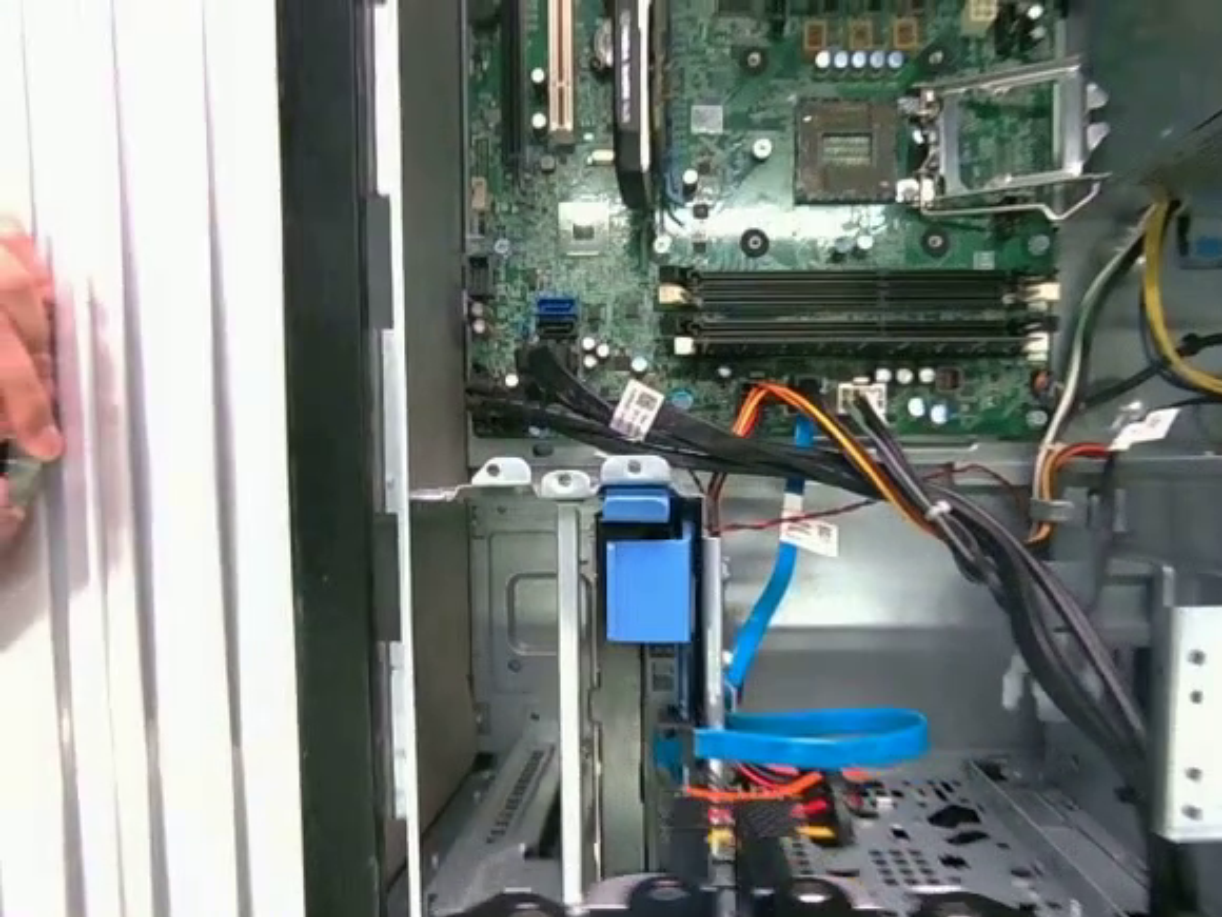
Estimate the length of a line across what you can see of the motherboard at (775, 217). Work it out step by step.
Actual size ≈ 24.4 cm
Endpoints: (469, 215), (1052, 219)
Size in pixels = √((1052 − 469)² + (219 − 215)²) = 583 px
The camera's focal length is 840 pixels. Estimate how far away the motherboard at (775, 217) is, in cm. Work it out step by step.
Distance from the camera = focal length × actual size ÷ size in pixels = 840 × 24.4 ÷ 583 = 35.2 cm
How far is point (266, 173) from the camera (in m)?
0.369
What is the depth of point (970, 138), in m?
0.345
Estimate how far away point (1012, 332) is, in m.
0.337
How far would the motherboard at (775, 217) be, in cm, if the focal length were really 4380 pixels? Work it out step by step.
Distance from the camera = focal length × actual size ÷ size in pixels = 4380 × 24.4 ÷ 583 = 183.3 cm
